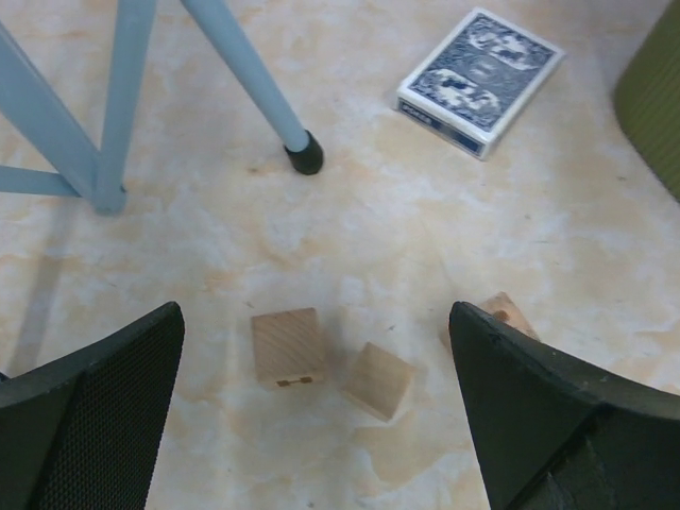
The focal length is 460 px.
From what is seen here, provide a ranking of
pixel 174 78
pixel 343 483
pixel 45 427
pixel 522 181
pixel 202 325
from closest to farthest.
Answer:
pixel 45 427
pixel 343 483
pixel 202 325
pixel 522 181
pixel 174 78

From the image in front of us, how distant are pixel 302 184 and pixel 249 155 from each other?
0.039 metres

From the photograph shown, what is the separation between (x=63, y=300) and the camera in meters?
0.241

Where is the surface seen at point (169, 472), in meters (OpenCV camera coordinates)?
(-0.080, 0.101, 0.209)

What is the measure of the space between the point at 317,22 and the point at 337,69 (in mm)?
46

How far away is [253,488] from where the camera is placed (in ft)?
0.679

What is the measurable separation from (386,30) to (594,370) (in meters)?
0.287

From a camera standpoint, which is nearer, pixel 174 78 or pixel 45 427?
pixel 45 427

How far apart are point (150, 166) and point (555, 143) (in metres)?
0.246

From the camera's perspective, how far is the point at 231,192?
0.877 ft

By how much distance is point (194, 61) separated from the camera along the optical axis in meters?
0.308

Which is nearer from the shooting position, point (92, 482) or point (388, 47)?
point (92, 482)

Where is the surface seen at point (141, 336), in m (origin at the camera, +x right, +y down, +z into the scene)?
(-0.049, 0.020, 0.110)

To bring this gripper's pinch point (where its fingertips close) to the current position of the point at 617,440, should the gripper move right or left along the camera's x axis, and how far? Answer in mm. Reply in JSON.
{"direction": "right", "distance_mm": 48}

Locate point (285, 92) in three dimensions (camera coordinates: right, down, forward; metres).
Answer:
(-0.036, -0.106, 0.297)

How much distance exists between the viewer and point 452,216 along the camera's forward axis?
0.862ft

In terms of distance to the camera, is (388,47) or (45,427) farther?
(388,47)

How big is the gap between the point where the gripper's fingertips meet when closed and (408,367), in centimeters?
7.3

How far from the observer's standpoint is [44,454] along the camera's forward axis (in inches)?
2.79

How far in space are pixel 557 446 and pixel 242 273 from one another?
190 millimetres

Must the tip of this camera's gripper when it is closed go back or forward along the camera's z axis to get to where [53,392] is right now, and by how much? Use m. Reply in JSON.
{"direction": "back", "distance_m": 0.074}

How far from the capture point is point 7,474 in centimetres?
6.2

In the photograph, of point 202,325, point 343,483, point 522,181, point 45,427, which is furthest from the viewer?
point 522,181

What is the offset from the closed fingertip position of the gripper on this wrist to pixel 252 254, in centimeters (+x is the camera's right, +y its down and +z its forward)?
(-4.1, -2.0, 10.3)

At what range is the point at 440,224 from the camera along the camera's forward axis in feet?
0.855

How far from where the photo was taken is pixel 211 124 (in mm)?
287

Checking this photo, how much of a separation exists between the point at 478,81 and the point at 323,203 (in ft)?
0.391
